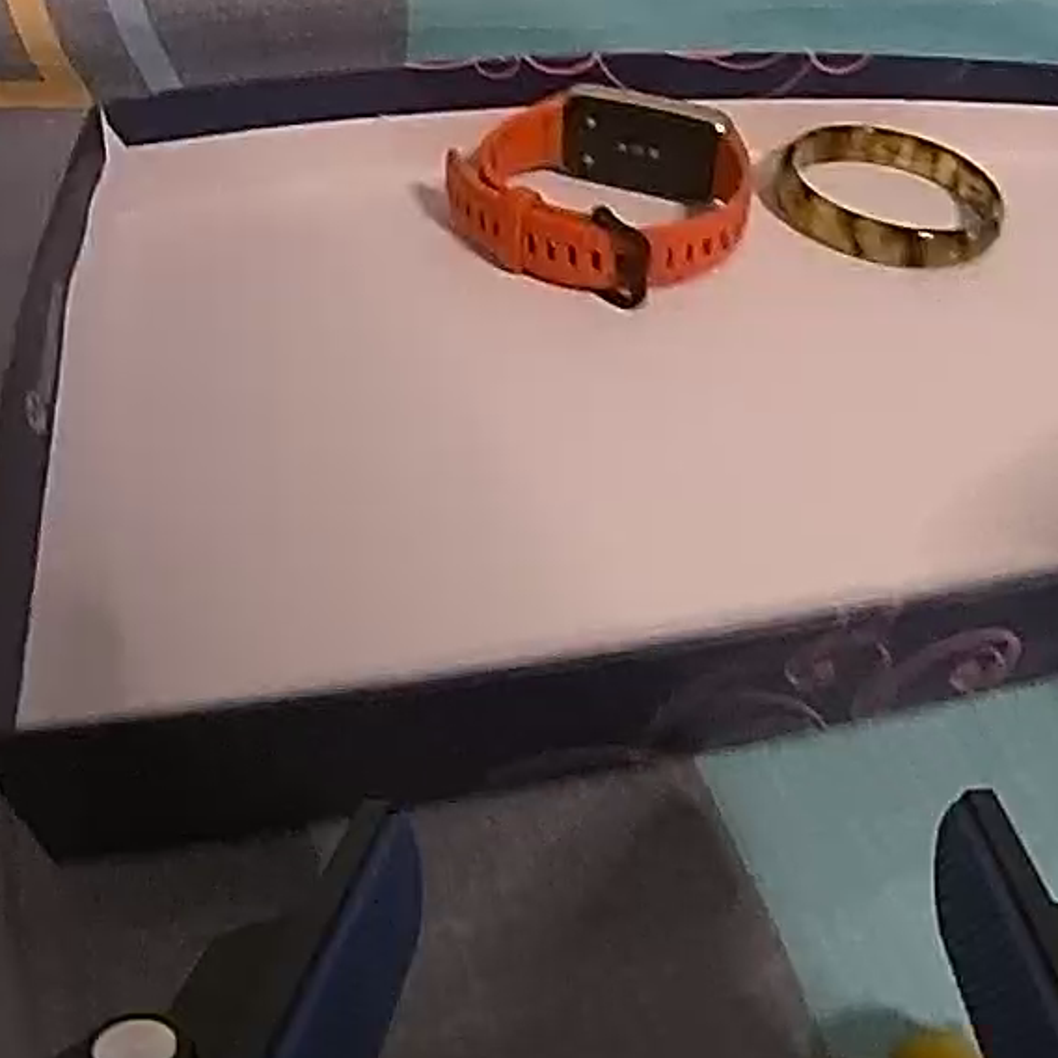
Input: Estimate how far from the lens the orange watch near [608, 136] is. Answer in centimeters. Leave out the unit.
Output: 27.7
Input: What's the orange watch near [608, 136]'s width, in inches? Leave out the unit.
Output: 2.8
